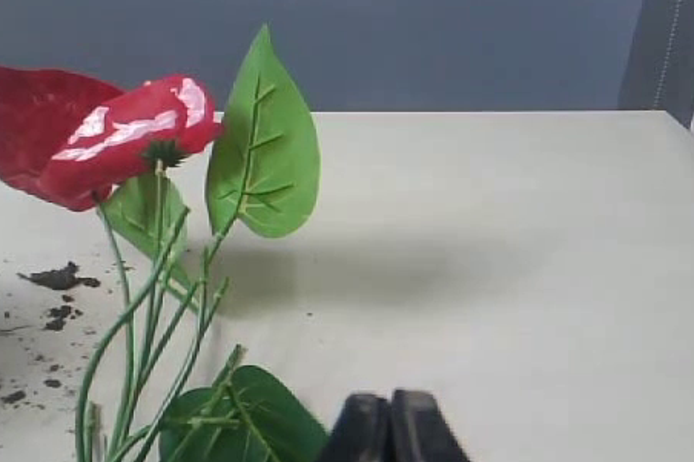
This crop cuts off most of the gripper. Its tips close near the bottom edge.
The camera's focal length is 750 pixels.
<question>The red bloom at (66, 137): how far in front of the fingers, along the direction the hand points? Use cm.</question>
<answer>34.5</answer>
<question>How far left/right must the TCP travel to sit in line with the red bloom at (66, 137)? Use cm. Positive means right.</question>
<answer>-18.9</answer>
